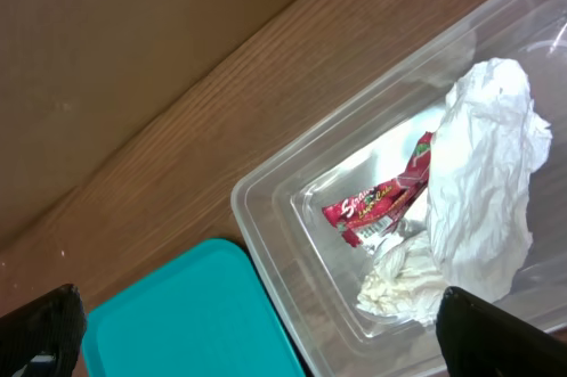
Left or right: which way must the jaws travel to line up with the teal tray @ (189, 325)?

left

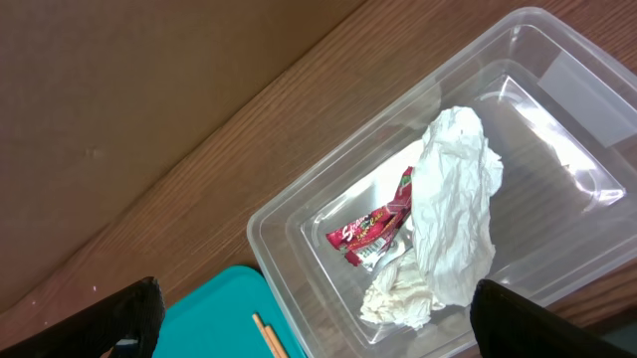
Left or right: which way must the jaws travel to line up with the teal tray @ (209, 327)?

left

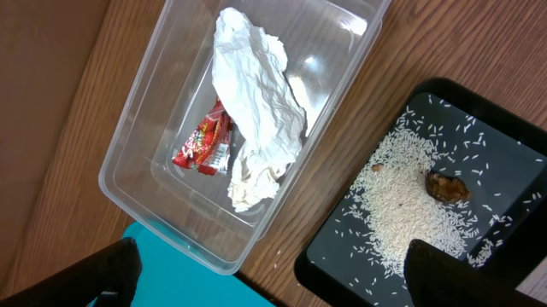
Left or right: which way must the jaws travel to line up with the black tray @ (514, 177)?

right

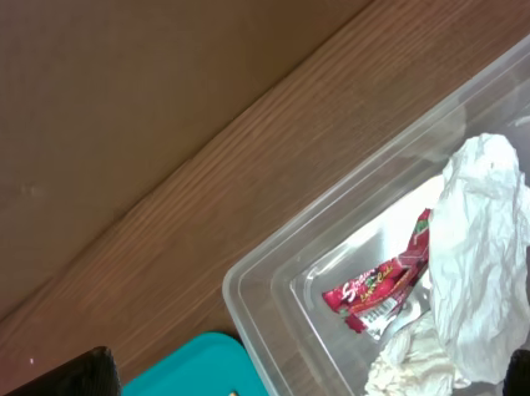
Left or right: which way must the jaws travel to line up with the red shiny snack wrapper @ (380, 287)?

right

